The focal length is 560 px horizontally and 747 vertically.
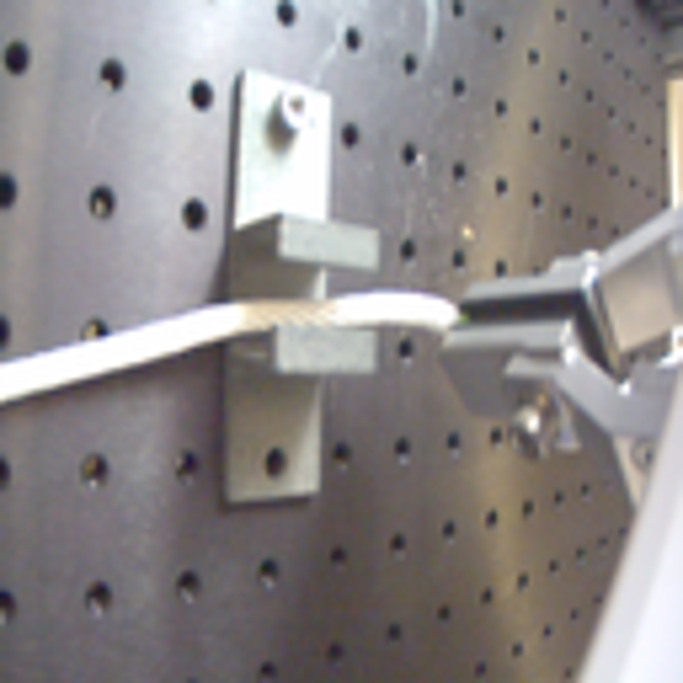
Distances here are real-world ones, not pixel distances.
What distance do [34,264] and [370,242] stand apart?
8.2 centimetres

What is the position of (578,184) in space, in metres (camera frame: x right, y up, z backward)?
(0.112, 0.059, -0.251)

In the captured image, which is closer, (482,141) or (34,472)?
(34,472)

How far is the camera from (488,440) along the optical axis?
21.3 centimetres

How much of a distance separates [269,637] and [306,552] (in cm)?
2.3

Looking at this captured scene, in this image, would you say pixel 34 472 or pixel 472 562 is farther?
pixel 472 562

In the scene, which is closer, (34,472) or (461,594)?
(34,472)

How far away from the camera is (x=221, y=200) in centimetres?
14.6

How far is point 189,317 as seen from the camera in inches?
5.33

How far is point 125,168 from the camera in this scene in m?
0.13

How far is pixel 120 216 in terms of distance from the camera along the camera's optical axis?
130 millimetres

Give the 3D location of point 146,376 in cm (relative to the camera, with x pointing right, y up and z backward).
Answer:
(-5.0, -0.6, -13.6)

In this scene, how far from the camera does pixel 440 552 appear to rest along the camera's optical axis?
7.85 inches

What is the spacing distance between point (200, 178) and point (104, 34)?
0.04m

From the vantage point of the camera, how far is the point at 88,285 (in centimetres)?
12.6

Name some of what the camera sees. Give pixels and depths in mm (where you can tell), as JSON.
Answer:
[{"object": "board", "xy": [109, 589], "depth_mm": 131}, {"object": "fixture", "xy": [290, 280], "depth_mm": 151}, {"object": "cable", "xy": [162, 349]}]

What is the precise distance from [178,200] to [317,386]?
55 mm

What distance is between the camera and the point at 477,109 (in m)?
0.21
